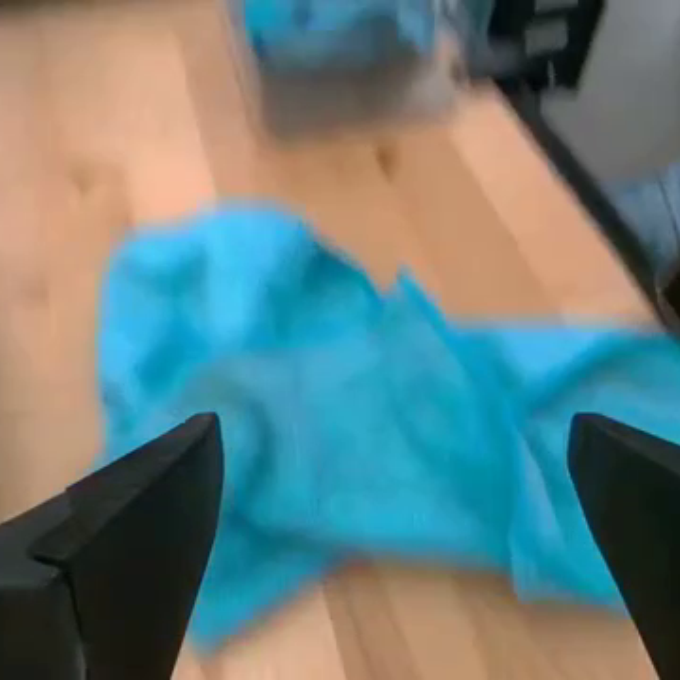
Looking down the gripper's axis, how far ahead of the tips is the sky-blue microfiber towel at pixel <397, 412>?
Approx. 0.118 metres.
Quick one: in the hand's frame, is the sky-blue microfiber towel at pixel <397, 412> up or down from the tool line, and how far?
Down by 0.050 metres.
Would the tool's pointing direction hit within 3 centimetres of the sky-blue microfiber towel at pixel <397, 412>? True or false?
False.
